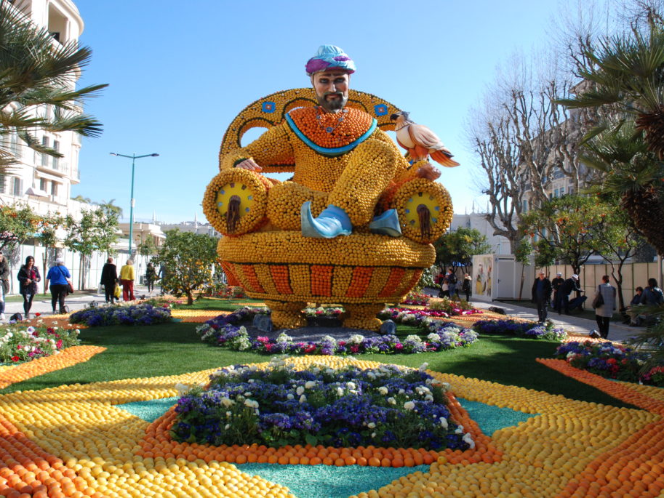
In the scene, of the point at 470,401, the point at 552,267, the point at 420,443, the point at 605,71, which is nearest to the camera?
the point at 420,443

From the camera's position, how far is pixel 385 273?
877 centimetres

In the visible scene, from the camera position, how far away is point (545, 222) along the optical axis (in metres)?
24.5

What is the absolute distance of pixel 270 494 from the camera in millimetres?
3426

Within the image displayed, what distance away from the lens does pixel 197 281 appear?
701 inches

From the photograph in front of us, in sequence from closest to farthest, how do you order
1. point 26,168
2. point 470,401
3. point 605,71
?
1. point 470,401
2. point 605,71
3. point 26,168

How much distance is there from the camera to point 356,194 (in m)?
8.44

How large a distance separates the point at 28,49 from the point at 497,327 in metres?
9.97

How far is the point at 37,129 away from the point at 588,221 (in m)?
18.2

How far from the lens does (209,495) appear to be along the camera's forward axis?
336 centimetres

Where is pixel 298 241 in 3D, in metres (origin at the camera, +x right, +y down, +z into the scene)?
(-0.51, -0.12, 8.41)

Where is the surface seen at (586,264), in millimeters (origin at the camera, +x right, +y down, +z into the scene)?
(11046, 692, 23623)

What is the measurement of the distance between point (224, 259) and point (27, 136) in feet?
12.1

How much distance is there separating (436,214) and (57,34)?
33.6 metres

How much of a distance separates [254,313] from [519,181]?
91.6 feet

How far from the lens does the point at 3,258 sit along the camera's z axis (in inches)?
496

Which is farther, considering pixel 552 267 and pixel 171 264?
pixel 552 267

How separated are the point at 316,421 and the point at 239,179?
521cm

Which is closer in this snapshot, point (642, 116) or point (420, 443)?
point (420, 443)

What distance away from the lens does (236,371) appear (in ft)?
18.9

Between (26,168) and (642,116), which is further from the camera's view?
(26,168)

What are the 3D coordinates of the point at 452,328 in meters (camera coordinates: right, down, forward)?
(2.29, 1.50, 10.33)

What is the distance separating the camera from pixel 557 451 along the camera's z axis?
427cm
